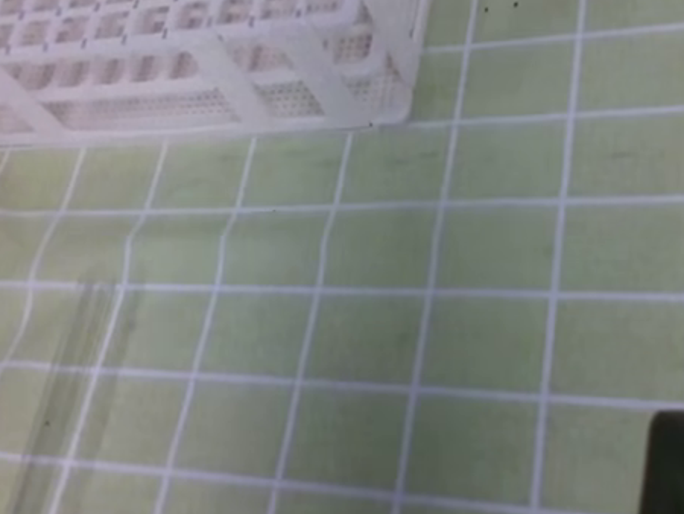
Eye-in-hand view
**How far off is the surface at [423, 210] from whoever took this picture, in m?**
0.370 m

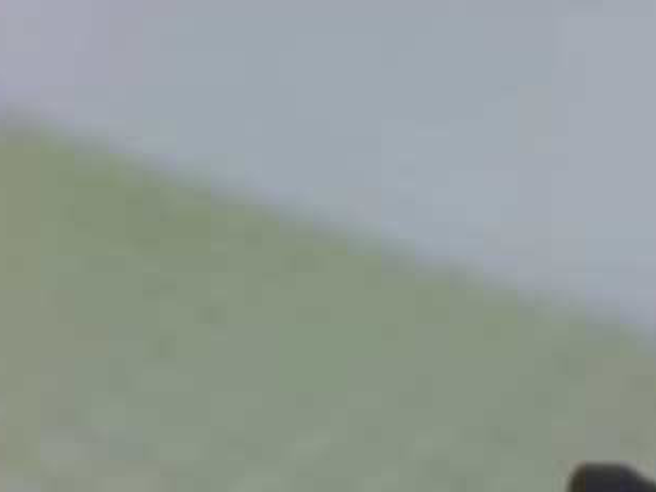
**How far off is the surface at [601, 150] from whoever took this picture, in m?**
0.714 m

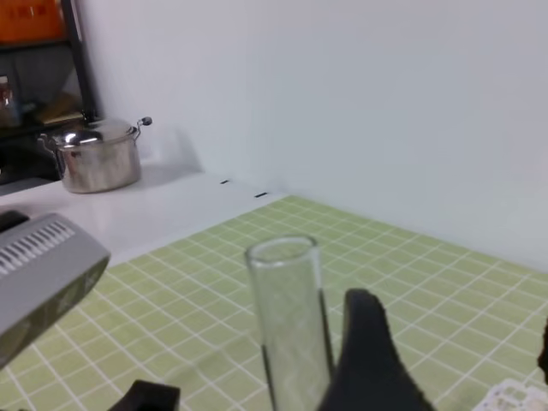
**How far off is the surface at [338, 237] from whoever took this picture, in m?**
0.891 m

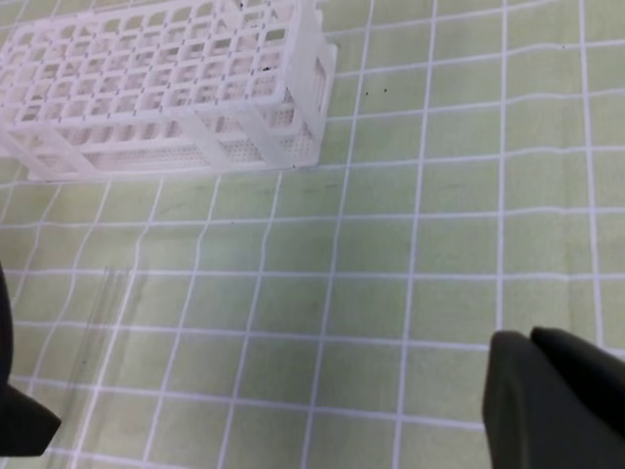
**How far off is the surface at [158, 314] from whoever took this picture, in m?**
0.380 m

